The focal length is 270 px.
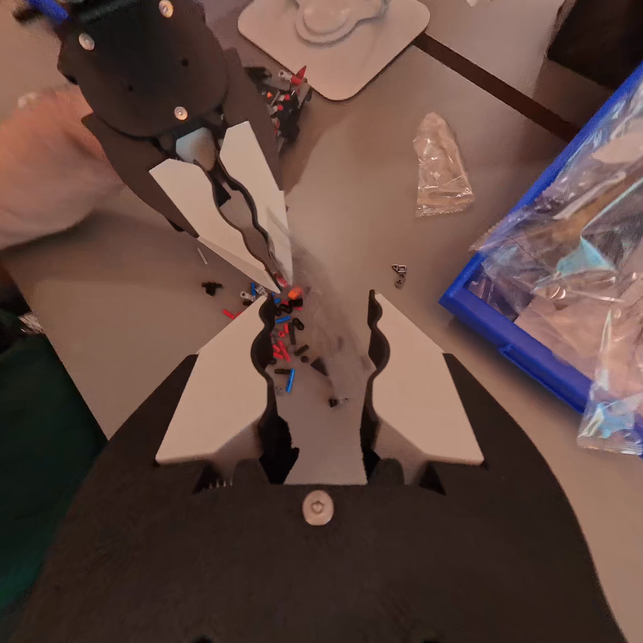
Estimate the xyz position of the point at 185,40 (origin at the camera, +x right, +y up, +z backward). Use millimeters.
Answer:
(-69, 142, -136)

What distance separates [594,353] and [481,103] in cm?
29.1

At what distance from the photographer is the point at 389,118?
32.0 centimetres

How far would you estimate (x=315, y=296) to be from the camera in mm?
295

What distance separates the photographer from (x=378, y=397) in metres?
0.076

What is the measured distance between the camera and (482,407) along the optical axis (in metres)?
0.073

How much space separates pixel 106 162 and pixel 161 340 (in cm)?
17.9

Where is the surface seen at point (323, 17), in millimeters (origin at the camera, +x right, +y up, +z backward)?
(2, 390, -347)

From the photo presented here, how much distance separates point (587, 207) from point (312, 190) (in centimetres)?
24.9

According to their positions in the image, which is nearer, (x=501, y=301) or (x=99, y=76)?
(x=99, y=76)

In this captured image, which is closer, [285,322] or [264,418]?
[264,418]

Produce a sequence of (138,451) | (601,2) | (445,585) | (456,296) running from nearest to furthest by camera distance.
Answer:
(445,585)
(138,451)
(456,296)
(601,2)

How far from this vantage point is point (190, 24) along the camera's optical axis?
0.443ft

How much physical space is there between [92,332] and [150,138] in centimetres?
28.4

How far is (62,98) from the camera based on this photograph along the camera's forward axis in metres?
0.200

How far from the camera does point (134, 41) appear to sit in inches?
5.13

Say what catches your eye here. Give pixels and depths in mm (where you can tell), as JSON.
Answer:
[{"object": "small clear bag", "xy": [442, 174]}, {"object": "blurred bag", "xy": [334, 334], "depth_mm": 285}, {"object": "partly built model", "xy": [285, 94], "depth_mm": 288}]

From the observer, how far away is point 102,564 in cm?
4.5
